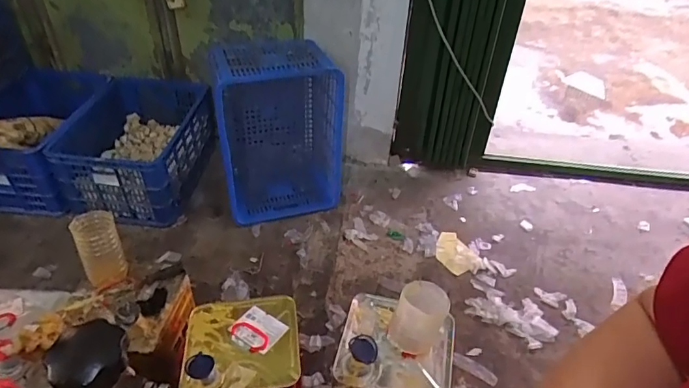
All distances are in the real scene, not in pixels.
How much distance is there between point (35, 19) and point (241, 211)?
1152 millimetres

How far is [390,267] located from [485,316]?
36.0 cm

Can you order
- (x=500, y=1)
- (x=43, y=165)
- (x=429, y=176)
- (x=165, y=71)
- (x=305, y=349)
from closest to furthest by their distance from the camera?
1. (x=305, y=349)
2. (x=43, y=165)
3. (x=165, y=71)
4. (x=429, y=176)
5. (x=500, y=1)

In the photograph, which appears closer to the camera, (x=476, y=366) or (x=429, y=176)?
(x=476, y=366)

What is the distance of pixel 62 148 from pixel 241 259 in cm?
72.4

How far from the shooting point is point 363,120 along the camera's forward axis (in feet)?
6.580

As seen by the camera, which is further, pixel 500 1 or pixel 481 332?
pixel 500 1

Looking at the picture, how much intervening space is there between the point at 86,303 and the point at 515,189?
71.40 inches

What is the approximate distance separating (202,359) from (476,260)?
1135mm

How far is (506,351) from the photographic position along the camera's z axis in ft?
4.768

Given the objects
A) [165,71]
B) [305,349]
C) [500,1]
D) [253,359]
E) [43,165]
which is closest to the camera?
[253,359]

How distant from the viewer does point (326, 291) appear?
5.217 feet

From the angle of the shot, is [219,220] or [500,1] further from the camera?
[500,1]

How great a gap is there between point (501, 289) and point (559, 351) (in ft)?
0.886

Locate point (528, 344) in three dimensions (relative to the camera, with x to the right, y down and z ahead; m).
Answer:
(0.584, 0.479, 1.478)

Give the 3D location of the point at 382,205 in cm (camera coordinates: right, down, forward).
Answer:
(16.0, 4.8, 195.1)

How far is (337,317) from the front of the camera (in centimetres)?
147.3

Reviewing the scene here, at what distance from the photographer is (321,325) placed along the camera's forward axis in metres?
1.443

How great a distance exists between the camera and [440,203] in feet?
6.622

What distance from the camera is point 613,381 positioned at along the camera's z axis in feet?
0.889

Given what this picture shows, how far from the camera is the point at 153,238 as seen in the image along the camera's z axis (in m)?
1.716

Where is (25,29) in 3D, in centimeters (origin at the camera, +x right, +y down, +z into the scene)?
(-129.6, -66.7, 188.9)

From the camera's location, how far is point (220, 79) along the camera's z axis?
4.920ft
